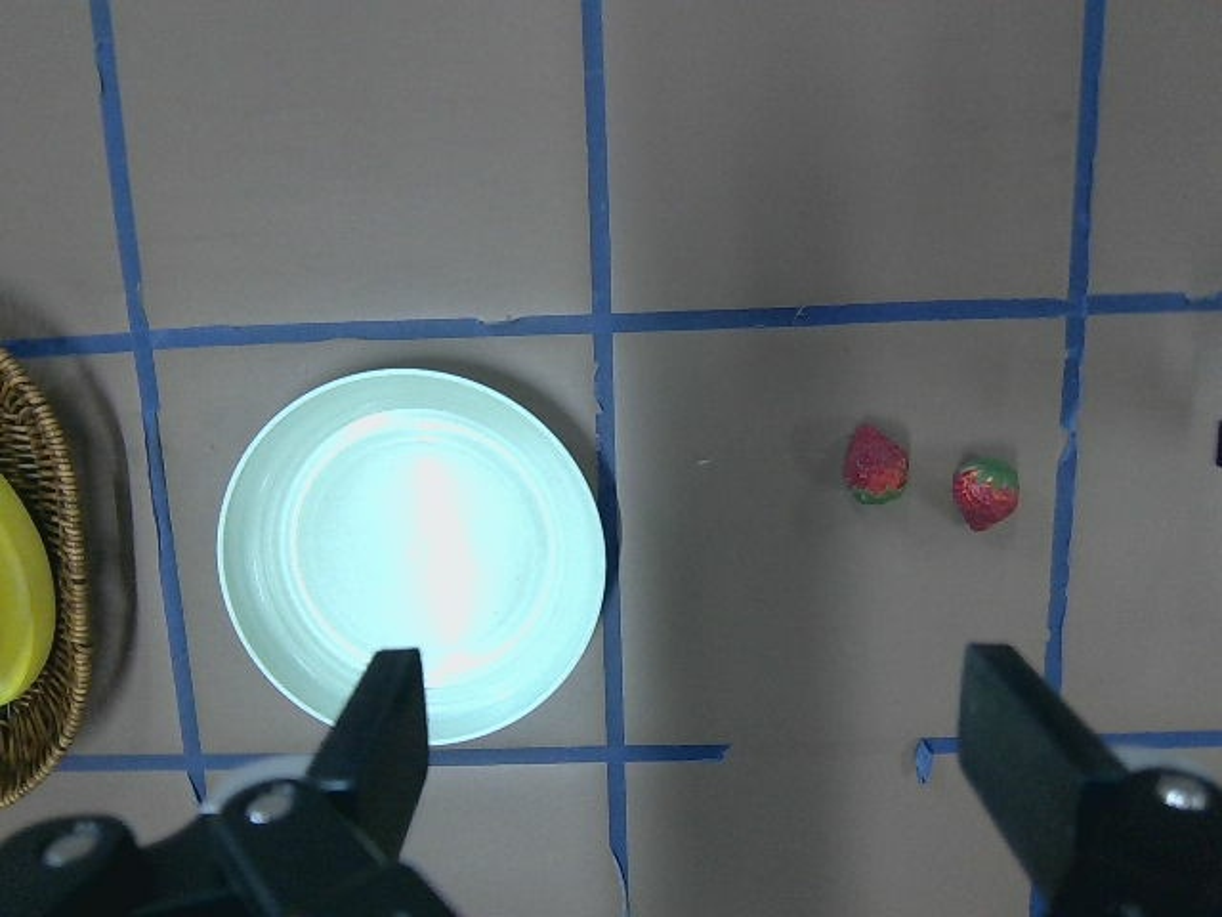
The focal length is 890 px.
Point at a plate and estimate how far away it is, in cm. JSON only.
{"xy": [405, 507], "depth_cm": 46.4}
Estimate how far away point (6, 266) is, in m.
0.446
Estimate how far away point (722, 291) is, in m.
0.444
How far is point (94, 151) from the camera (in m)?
0.435
